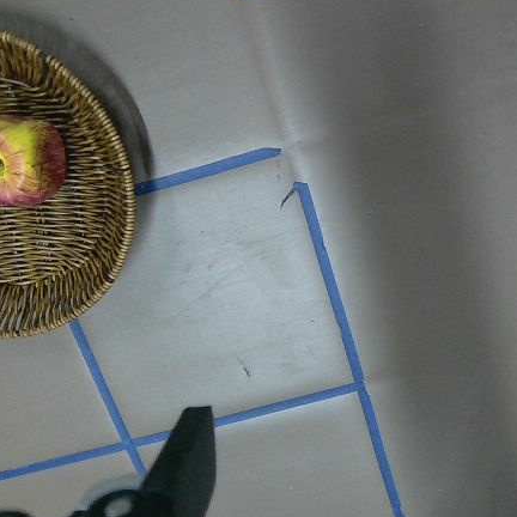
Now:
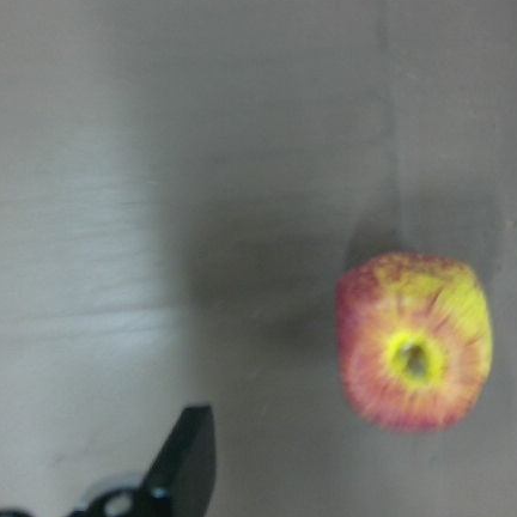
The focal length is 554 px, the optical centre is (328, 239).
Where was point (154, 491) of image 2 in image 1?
on the gripper
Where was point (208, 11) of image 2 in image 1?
out of view
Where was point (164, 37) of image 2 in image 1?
out of view
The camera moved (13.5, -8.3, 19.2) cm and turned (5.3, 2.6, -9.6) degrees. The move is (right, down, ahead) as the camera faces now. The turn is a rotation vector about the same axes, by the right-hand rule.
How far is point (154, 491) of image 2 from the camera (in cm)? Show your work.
Same point in image 1: it moves with the camera, so can't triangulate
Depth by eye ~ 11.2 cm
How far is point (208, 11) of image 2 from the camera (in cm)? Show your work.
Same point in image 1: out of view, so can't triangulate
Depth by eye ~ 25.0 cm
